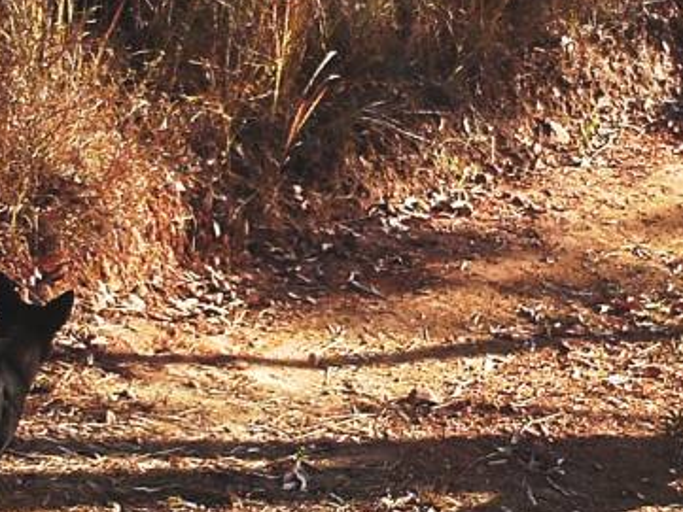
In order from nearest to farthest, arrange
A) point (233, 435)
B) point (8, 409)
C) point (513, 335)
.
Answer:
1. point (8, 409)
2. point (233, 435)
3. point (513, 335)

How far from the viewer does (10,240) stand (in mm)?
5958

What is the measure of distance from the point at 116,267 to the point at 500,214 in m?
2.22

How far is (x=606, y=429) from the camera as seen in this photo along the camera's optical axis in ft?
19.1

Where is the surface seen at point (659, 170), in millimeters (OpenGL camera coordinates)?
(1875, 500, -8207)

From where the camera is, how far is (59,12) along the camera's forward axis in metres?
6.29

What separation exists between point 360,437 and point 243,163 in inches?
75.2

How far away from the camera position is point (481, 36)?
798 cm

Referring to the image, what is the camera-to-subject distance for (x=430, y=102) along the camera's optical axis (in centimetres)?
779

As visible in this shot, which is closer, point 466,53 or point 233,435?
point 233,435

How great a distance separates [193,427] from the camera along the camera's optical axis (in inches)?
219

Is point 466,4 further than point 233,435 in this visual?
Yes

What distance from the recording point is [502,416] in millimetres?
5858

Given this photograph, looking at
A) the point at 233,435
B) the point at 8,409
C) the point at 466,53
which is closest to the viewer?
the point at 8,409

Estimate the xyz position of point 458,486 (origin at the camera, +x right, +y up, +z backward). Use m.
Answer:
(0.44, -0.87, -5.36)

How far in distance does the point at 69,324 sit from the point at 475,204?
8.12ft

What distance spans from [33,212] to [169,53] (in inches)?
57.0

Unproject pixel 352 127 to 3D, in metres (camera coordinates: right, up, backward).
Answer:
(0.06, 0.67, -7.38)

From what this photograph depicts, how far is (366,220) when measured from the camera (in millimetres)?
7250

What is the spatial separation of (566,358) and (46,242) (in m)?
2.34

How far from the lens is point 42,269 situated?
607cm

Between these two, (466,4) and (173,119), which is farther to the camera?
(466,4)

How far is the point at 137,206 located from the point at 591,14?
356 cm
